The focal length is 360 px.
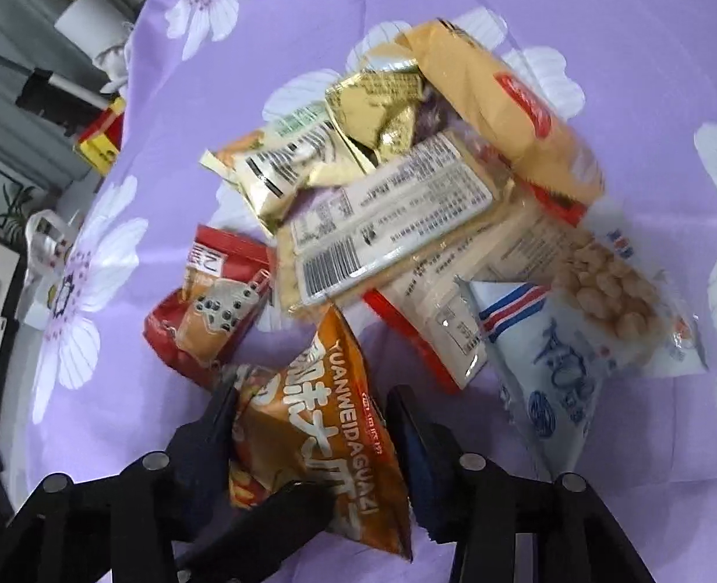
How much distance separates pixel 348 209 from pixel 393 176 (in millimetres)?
25

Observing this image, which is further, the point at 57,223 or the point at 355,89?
the point at 57,223

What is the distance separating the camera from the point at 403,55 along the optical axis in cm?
13.9

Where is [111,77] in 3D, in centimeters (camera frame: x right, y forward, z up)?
(-40.2, 42.0, 37.3)

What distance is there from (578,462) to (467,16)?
0.291m

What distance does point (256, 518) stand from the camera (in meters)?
0.079

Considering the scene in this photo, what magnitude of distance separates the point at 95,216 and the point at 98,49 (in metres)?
0.824

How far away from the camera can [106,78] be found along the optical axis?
91.7 centimetres

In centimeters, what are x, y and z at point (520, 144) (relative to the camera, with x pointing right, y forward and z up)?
(4.7, 8.9, 4.2)

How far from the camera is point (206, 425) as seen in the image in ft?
0.286

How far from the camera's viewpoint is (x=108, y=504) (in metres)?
0.055

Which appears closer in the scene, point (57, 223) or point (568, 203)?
point (568, 203)

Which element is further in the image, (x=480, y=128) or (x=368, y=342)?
(x=368, y=342)

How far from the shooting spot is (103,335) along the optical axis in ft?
0.712

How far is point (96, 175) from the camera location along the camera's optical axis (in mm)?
1367

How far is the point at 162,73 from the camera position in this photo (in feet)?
1.342

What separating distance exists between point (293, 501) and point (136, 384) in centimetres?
15.7

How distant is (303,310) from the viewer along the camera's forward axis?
5.69 inches

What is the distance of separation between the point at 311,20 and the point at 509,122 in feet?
1.006

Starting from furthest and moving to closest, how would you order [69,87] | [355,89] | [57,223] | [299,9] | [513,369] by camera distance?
[69,87] > [57,223] > [299,9] > [355,89] > [513,369]

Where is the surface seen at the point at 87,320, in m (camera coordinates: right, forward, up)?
(-0.219, 0.231, -0.023)

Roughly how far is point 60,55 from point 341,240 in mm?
1480

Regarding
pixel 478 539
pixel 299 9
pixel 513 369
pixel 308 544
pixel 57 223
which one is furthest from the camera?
pixel 57 223
